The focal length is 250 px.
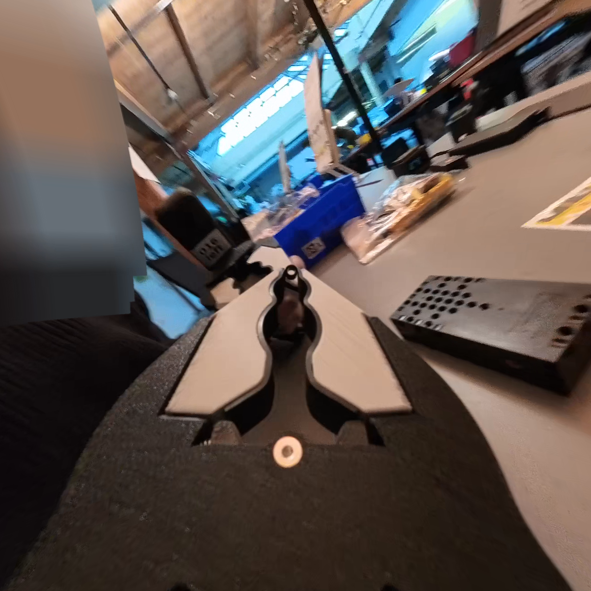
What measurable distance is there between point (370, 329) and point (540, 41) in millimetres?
2402

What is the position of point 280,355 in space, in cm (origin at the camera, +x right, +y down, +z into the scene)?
(-1.9, 7.7, 31.7)

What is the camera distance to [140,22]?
8.893 ft

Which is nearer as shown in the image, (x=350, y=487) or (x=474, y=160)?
(x=350, y=487)

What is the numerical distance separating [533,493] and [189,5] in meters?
5.214

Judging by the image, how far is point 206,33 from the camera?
384.8cm

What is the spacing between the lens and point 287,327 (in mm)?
280

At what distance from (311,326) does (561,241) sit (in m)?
0.226

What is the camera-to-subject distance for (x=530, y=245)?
0.208 m

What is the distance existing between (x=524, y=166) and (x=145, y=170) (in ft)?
6.959

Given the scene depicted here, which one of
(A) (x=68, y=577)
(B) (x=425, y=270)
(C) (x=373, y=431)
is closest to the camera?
(A) (x=68, y=577)

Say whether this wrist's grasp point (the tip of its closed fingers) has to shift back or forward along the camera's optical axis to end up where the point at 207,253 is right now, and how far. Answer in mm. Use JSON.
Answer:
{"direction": "forward", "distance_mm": 128}

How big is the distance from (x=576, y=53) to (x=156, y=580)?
2.415 m

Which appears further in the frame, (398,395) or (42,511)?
(42,511)

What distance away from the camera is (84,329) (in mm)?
254

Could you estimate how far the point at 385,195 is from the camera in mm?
443

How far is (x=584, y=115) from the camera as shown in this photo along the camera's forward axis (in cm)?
32.2

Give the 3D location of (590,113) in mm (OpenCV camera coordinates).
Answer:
(379, -234, 318)

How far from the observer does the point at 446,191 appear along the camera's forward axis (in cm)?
36.5

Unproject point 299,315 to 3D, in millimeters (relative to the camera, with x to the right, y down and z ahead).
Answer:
(4, 23, 289)

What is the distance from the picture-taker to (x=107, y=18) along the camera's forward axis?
8.824 ft

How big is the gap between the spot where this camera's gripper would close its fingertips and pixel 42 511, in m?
0.232

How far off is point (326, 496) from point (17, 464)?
0.788ft

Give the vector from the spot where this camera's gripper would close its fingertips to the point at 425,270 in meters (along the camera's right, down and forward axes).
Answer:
(0.143, -0.014, 0.120)

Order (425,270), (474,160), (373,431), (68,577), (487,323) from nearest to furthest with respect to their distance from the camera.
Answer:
(68,577)
(373,431)
(487,323)
(425,270)
(474,160)

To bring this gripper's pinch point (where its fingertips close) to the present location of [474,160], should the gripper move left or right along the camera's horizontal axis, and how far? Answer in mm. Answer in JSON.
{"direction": "right", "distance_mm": 318}

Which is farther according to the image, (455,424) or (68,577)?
(455,424)
